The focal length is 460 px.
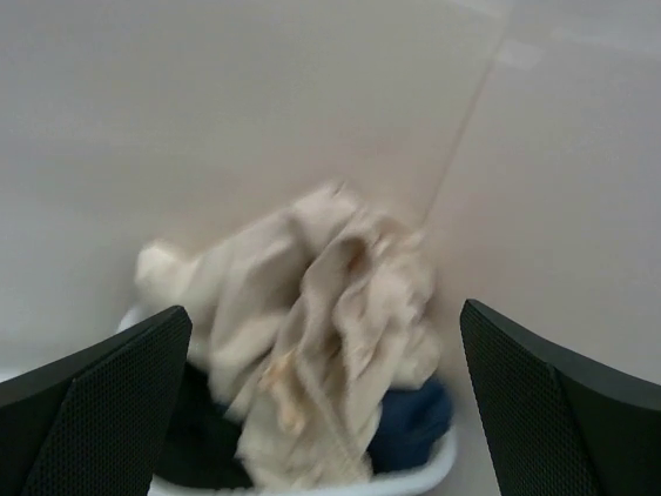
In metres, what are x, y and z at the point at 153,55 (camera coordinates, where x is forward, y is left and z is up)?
(0.443, 0.169, 0.183)

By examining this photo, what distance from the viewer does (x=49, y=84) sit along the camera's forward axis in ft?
1.44

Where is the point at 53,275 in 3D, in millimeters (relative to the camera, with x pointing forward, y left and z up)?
(535, 320, -32)

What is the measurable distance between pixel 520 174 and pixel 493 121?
0.264 ft

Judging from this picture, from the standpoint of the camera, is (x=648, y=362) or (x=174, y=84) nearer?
(x=648, y=362)

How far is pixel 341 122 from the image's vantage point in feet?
1.67

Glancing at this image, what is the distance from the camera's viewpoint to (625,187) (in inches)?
13.36

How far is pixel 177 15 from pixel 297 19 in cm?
11.3

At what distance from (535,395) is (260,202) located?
1.546ft

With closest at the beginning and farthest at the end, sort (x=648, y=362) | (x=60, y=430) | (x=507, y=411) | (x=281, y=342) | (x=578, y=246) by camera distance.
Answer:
1. (x=60, y=430)
2. (x=507, y=411)
3. (x=648, y=362)
4. (x=578, y=246)
5. (x=281, y=342)

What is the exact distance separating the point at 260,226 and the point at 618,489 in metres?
0.44

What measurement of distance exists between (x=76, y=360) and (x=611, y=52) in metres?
0.43

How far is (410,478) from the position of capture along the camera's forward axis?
16.68 inches

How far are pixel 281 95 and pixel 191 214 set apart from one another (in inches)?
6.58

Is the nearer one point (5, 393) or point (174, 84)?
point (5, 393)

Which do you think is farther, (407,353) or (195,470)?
(407,353)

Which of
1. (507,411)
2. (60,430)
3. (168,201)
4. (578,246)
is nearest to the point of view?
(60,430)

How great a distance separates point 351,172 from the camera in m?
0.54

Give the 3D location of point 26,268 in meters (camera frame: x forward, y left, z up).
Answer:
(0.524, 0.345, -0.023)

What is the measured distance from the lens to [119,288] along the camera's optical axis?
1.834 feet

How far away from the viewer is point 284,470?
0.42 m

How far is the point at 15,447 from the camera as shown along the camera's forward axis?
7.0cm

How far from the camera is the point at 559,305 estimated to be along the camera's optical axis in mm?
379
